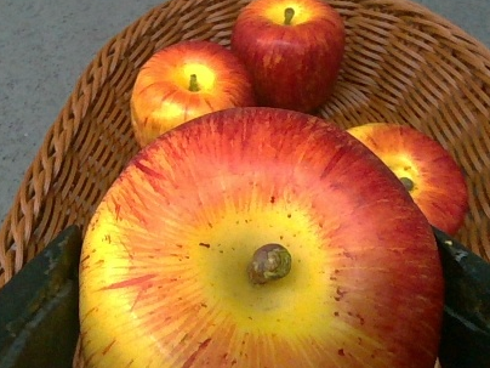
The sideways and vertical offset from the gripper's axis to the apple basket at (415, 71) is 12.6 cm right and 4.8 cm down.
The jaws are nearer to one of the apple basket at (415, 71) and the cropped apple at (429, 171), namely the cropped apple.
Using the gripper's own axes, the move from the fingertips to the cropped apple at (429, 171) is 9.3 cm right, 5.3 cm down and 9.7 cm forward.
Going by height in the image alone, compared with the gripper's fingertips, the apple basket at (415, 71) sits higher.
